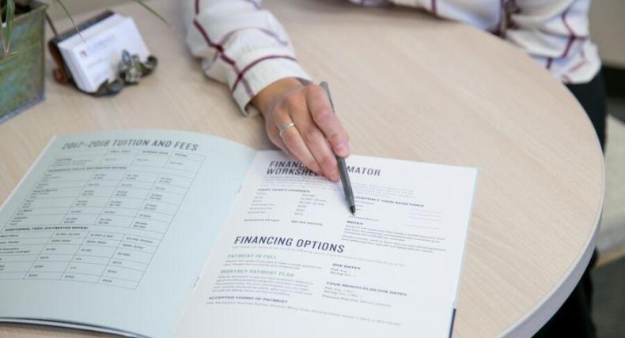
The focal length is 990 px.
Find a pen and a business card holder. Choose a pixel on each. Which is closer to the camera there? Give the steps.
Pen: pixel (342, 163), depth ≈ 94.7 cm
Business card holder: pixel (123, 67), depth ≈ 110.8 cm
Compare the depths: 94.7 < 110.8
Closer to the camera: pen
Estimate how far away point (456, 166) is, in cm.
95.4
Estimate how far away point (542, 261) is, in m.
0.86
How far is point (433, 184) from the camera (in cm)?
93.6
